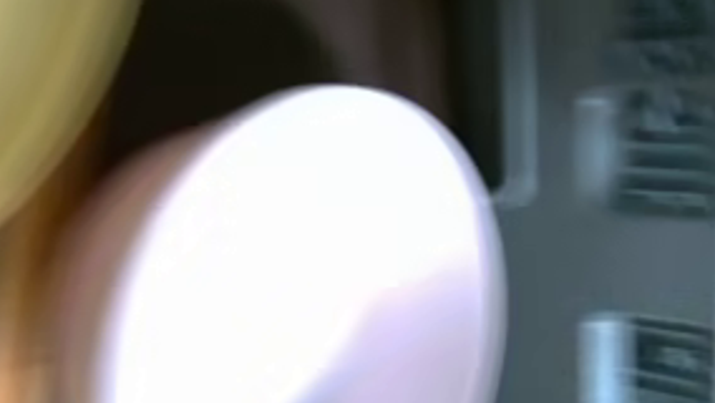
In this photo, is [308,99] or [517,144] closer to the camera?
[308,99]

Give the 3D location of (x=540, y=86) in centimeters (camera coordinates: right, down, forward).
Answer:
(5.7, -3.5, 25.5)

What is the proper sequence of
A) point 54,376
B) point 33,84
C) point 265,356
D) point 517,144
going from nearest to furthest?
point 33,84 → point 54,376 → point 265,356 → point 517,144

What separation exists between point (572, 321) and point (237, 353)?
0.11 metres

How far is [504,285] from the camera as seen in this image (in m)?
0.28

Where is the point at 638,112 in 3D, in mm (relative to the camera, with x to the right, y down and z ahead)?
(82, -26, 237)

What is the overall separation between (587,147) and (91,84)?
0.14 m

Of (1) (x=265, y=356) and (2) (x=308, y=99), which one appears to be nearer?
(2) (x=308, y=99)

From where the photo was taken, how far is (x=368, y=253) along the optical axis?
234mm

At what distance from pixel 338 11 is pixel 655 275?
123 mm

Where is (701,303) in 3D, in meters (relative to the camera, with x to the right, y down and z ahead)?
(0.102, 0.030, 0.235)

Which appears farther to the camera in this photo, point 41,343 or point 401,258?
point 401,258

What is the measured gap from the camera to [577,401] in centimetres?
26.6

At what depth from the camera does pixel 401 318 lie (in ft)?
0.77

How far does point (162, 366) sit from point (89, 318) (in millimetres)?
48

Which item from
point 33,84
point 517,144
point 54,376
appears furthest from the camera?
point 517,144

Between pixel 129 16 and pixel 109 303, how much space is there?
8.1cm

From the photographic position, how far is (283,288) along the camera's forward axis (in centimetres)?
23.0

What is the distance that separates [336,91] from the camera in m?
0.18

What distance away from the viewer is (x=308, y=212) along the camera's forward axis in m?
0.23

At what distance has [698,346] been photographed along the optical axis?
23.7 cm

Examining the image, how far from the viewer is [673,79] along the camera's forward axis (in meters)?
0.23
